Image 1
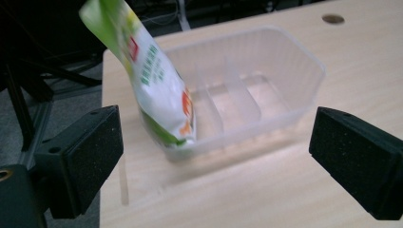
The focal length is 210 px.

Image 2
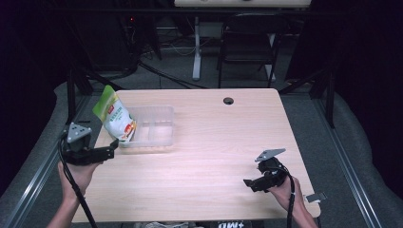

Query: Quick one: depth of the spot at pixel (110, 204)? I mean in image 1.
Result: 26.4 cm.
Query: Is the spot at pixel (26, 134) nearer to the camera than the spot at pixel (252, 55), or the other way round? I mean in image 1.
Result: The spot at pixel (252, 55).
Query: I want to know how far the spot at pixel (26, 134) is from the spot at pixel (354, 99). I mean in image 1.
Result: 134.3 cm.
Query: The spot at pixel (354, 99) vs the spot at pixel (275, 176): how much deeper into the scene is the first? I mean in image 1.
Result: 6.9 cm.
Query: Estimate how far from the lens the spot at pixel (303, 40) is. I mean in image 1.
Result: 44.5 cm.
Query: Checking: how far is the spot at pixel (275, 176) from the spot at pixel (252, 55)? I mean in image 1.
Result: 20.1 cm.
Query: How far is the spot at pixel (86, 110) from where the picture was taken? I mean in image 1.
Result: 118.4 cm.
